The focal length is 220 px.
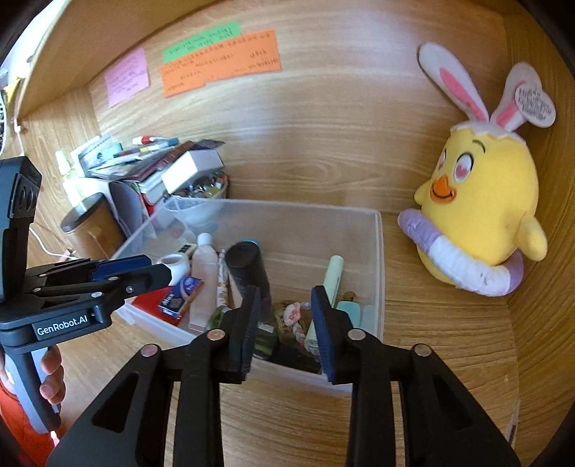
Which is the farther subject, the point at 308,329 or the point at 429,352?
the point at 308,329

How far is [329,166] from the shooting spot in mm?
301

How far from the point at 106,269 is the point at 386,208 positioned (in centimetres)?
35.7

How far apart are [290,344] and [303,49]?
0.32m

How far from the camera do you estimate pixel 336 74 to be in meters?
0.21

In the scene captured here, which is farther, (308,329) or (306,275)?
(306,275)

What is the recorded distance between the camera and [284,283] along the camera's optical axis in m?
0.24

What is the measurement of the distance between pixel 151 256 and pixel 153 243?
18mm

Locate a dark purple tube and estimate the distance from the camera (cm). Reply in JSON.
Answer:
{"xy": [248, 272], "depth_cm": 14.7}

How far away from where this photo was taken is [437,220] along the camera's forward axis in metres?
0.17

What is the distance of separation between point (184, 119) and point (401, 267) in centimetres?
39.5

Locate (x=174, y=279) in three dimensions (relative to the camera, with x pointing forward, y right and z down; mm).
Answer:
(218, -119, 45)

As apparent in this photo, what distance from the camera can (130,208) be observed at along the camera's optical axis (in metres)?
0.30

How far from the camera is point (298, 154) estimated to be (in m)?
0.30

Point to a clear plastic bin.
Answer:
(377,259)

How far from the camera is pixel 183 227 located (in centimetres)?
29.7

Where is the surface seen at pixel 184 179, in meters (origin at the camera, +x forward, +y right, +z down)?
(0.293, -0.143, -0.086)

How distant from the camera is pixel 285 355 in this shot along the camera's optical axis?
0.492ft

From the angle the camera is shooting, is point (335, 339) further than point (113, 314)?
No
